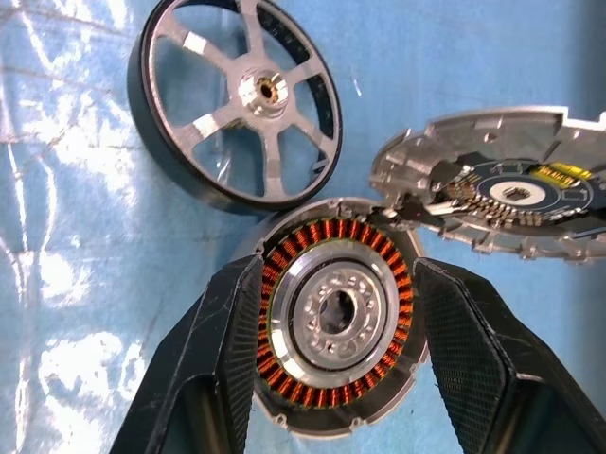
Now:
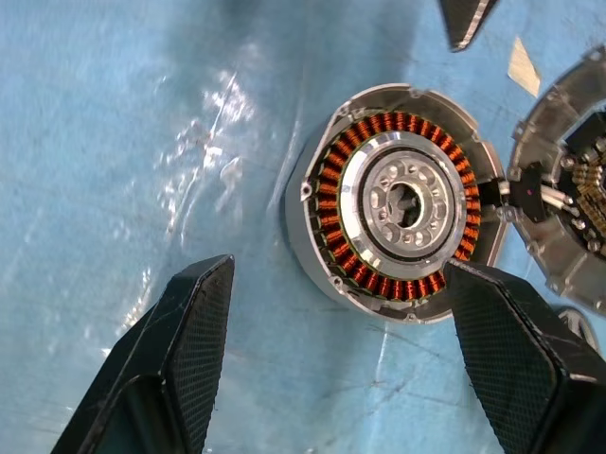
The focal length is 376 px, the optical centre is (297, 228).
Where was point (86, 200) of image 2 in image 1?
out of view
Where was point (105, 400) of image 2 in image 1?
on the gripper
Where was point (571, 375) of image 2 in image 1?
on the gripper
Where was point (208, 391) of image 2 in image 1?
on the gripper
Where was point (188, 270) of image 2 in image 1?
on the gripper
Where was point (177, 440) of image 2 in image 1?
on the gripper
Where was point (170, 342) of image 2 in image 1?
on the gripper
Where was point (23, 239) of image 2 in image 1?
out of view
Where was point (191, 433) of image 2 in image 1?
on the gripper
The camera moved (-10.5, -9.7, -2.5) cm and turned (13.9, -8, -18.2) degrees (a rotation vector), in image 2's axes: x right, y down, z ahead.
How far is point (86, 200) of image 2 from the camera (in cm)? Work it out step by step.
In image 1: out of view, so can't triangulate
Depth: about 13.4 cm
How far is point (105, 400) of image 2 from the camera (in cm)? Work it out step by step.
In image 1: it moves with the camera, so can't triangulate
Depth: about 5.6 cm
